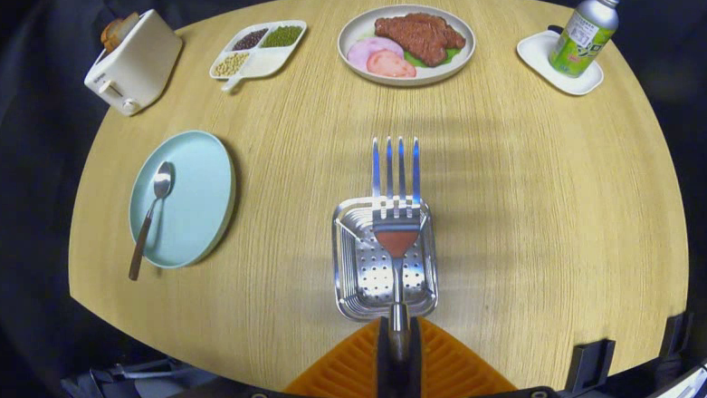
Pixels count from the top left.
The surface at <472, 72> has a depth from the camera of 13.9 inches.
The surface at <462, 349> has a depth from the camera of 4.0 inches.
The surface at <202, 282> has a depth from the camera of 13.4 inches.
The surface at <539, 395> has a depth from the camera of 2.1 inches.
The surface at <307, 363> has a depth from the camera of 11.3 inches.
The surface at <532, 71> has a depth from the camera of 13.3 inches.
